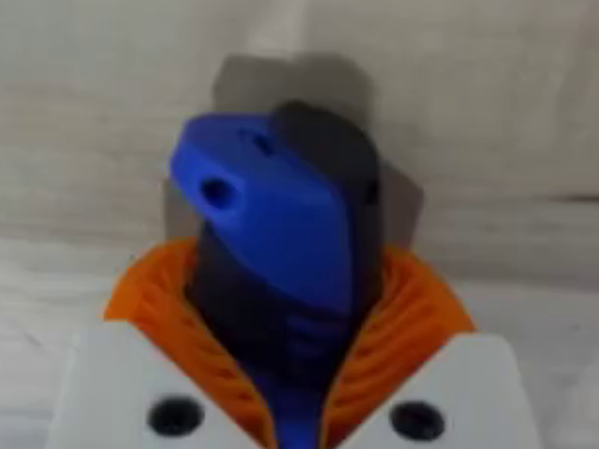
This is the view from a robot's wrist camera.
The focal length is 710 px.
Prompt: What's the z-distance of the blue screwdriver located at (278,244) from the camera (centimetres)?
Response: approximately 16.1 cm

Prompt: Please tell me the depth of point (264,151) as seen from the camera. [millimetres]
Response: approximately 158 mm

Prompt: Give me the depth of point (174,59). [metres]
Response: approximately 0.163 m

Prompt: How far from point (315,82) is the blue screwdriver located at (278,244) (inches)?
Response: approximately 1.5 in

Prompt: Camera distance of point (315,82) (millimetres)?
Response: approximately 167 mm

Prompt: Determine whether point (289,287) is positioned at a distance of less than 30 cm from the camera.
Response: yes

